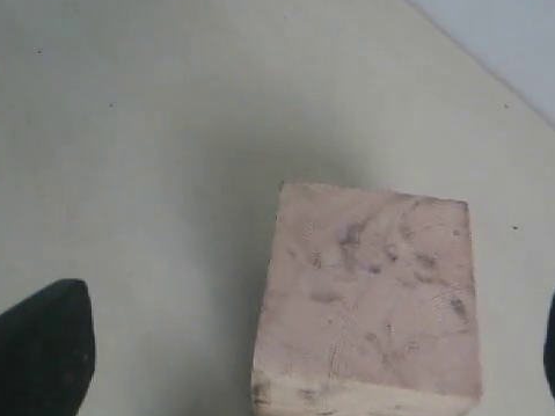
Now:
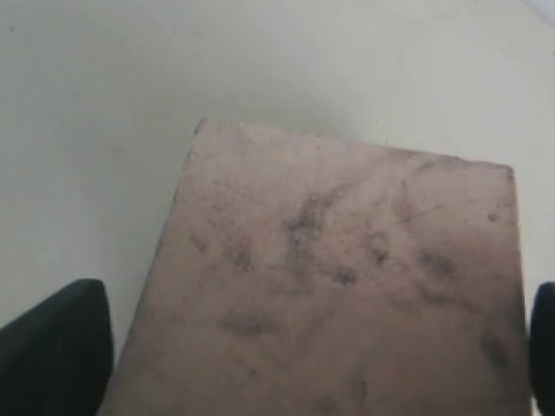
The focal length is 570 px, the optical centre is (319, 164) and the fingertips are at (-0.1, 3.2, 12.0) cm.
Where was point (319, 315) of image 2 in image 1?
[362, 290]
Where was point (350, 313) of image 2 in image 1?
[379, 289]
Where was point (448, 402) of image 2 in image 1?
[434, 333]
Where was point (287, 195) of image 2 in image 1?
[337, 224]
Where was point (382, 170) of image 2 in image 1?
[391, 207]
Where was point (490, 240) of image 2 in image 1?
[455, 246]
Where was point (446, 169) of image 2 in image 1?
[428, 205]
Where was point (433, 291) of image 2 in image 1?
[424, 276]
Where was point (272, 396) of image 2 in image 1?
[342, 333]
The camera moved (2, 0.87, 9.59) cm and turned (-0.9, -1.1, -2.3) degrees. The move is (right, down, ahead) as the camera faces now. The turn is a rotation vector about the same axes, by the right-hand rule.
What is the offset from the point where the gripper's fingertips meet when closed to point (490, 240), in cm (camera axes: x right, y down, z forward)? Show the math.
Match in image 1: (455, 246)
Lens distortion: too large to triangulate
Depth by eye ≈ 11.9 cm
Right of the camera = (x − centre x) × depth ÷ focal length = (490 − 319) × 11.9 ÷ 570 = 3.6 cm
Down from the camera = (y − centre y) × depth ÷ focal length = (240 − 164) × 11.9 ÷ 570 = 1.6 cm
Offset = (right, down, depth) − fingertips = (3.6, 1.6, 11.9) − (-0.1, 3.2, 12.0) = (3.7, -1.6, -0.1) cm
Between the fingers? maybe
